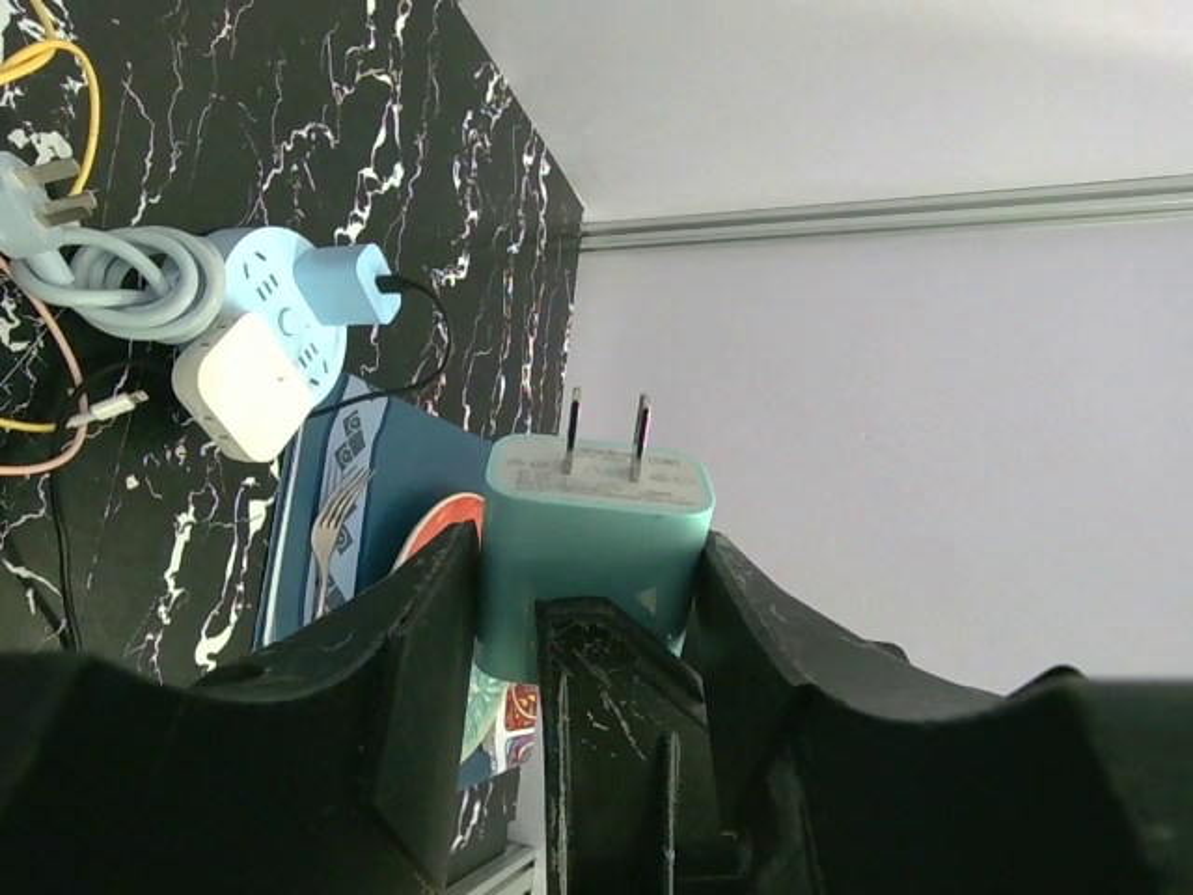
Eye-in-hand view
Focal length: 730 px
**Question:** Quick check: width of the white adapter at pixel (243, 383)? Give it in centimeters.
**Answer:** About 6.5 cm

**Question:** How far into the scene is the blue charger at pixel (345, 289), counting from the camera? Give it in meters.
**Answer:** About 0.393 m

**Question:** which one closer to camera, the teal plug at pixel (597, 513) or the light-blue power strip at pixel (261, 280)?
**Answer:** The teal plug

